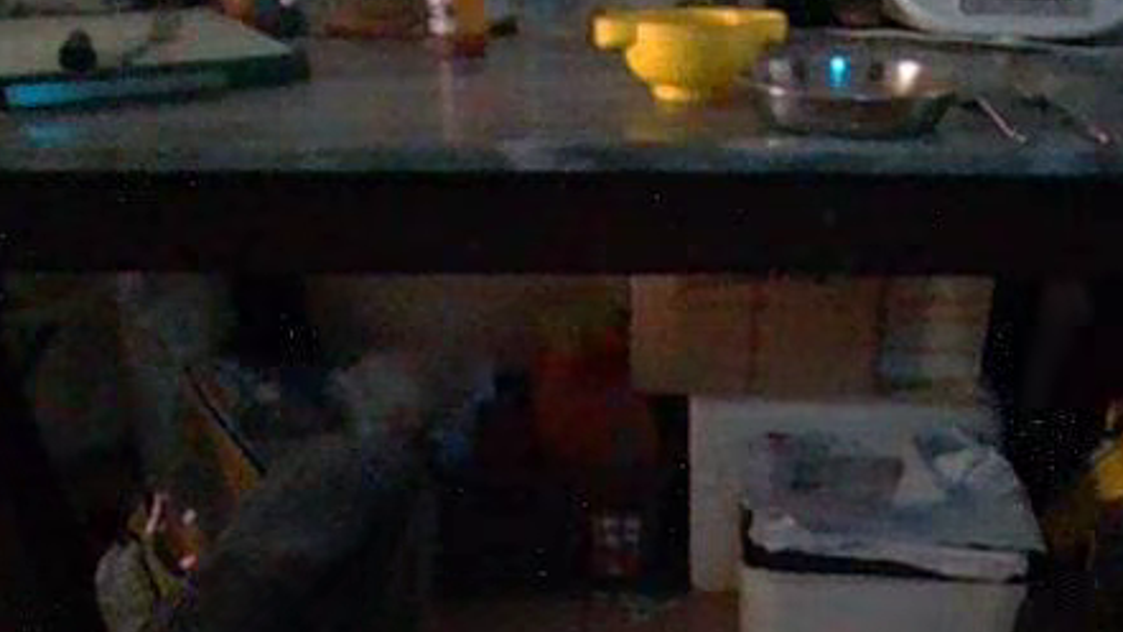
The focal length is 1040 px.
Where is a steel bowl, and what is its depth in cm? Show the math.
Pixel: (905, 103)
Opposite edges: (755, 93), (956, 93)
Size in the image = 956 - 755 = 201 px
Real size ~ 12.6 cm
Distance from the camera = focal length * real size / size in the image = 1040 * 12.6 / 201 = 65.2 cm
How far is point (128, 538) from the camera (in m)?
1.22
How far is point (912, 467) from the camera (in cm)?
113.3
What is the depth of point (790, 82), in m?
0.72
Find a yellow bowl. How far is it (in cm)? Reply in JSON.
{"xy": [691, 54], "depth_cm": 71.7}
